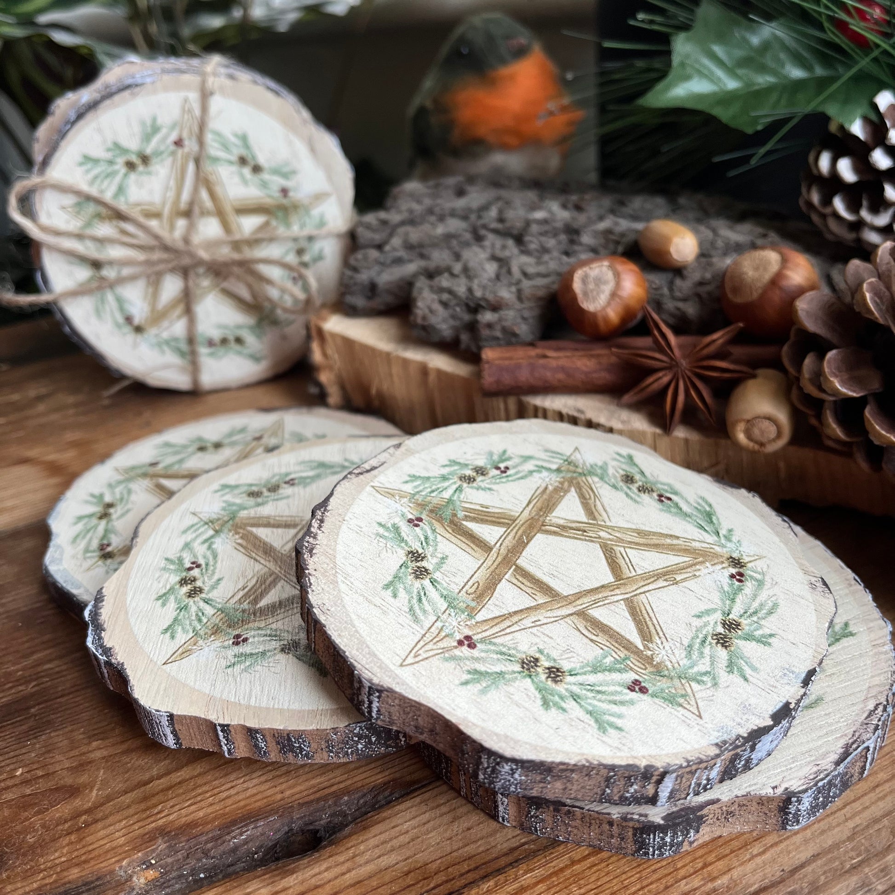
Input: distance camera the wood slice coaster at (564, 611)
Use a full sentence.
Output: The depth of the wood slice coaster at (564, 611) is 0.244 m.
Input: distance camera the robin bird ornament
Use a full sentence.
Output: The depth of the robin bird ornament is 0.384 m.
Input: distance camera the spot at (129, 578)
Use a full sentence.
Output: The depth of the spot at (129, 578) is 0.263 m.
Input: distance camera the cinnamon stick
Use a full sentence.
Output: The depth of the cinnamon stick is 0.304 m.
Input: distance camera the star anise pod
Use a full sentence.
Output: The depth of the star anise pod is 0.295 m.
Input: distance camera the spot at (571, 599)
Use a full sentence.
Output: The depth of the spot at (571, 599) is 0.247 m.
Input: If I'm looking through this camera, how far away is the spot at (531, 436)? Use a full sentence.
Output: Relative to the camera, the spot at (531, 436) sits at a depth of 0.288 m.
Input: What's the range from the camera to the spot at (574, 651)? Use a full sentence.
Output: From the viewpoint of this photo, the spot at (574, 651) is 0.237 m away.
